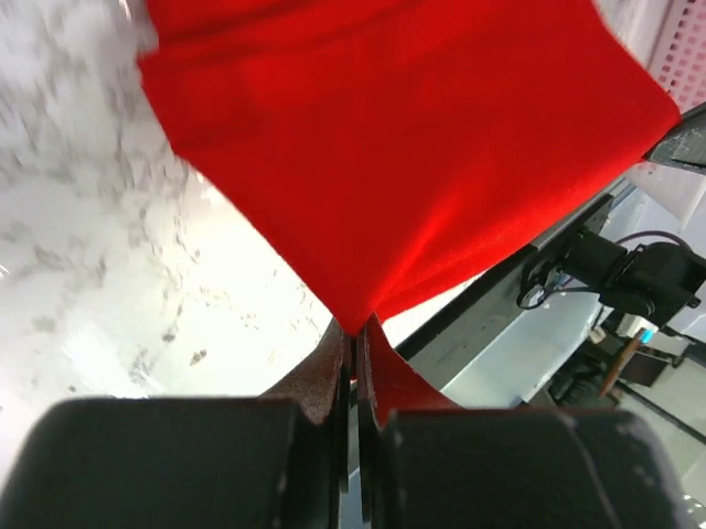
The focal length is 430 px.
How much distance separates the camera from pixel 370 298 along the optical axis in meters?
0.127

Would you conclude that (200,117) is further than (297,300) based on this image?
No

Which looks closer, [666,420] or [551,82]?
[551,82]

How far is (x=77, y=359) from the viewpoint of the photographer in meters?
0.186

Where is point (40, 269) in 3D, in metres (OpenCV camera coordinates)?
(-0.118, 0.001, 0.158)

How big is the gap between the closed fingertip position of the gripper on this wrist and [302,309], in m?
0.129

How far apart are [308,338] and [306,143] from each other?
16.5cm

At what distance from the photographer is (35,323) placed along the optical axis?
0.545ft

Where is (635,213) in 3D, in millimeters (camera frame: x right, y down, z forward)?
(486, -93, 752)

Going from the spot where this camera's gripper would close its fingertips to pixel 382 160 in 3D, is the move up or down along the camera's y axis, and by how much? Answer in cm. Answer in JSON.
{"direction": "up", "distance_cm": 5.8}

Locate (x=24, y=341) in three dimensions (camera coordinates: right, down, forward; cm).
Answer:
(-13.0, 2.9, 16.7)

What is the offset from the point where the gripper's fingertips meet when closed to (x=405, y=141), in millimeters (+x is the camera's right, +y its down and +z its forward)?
(20, -68, 20)

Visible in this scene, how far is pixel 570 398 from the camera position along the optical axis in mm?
3489

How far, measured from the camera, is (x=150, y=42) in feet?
0.475

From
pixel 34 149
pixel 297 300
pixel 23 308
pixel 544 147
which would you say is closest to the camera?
pixel 34 149

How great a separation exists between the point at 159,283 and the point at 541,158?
0.586 ft

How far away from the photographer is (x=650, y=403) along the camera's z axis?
3.531 m

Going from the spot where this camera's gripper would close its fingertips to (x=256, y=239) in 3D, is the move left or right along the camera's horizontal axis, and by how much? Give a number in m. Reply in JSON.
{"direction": "left", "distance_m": 0.051}

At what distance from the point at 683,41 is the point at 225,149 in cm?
47.3

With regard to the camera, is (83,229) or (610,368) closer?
(83,229)

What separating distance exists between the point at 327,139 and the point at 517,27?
0.129 meters

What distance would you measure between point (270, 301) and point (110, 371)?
87 millimetres

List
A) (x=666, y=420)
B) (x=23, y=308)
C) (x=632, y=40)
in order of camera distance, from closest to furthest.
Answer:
(x=23, y=308) → (x=632, y=40) → (x=666, y=420)

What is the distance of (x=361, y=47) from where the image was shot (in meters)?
0.176

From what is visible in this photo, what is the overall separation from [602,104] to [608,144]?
0.023m

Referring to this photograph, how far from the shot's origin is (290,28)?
0.161 m

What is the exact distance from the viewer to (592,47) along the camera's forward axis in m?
0.218
